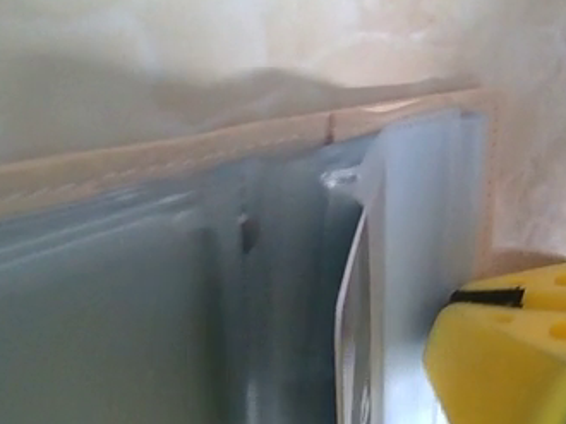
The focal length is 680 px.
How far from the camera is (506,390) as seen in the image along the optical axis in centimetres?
11.5

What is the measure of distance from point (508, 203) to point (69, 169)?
12.1 centimetres

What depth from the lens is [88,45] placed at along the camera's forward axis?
0.271ft

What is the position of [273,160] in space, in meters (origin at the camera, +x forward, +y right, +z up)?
(0.108, -0.001, 0.008)

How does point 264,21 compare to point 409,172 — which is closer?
point 264,21

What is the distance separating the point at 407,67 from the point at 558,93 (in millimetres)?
71

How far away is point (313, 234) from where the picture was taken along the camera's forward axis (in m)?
0.12

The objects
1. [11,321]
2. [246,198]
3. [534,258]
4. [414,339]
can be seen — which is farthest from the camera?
[534,258]

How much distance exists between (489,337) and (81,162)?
3.05 inches

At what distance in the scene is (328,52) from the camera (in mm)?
112

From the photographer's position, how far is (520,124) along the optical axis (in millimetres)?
166

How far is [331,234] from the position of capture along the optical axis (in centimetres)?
12.1

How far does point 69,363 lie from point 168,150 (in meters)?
0.03

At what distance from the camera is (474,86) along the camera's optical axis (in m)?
0.15

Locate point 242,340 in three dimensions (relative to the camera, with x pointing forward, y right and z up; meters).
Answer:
(0.111, -0.007, -0.021)

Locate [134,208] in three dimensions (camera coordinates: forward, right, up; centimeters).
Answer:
(9.2, -2.0, 0.0)

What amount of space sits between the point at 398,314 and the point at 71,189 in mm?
80

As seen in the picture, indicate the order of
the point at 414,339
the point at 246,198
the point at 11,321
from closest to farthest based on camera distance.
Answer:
the point at 11,321 → the point at 246,198 → the point at 414,339

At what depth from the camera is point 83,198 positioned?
8.6 centimetres

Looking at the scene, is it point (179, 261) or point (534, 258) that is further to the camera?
point (534, 258)

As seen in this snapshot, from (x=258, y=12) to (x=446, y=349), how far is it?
0.07m

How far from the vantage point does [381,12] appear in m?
0.12

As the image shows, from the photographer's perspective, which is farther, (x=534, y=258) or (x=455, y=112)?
(x=534, y=258)
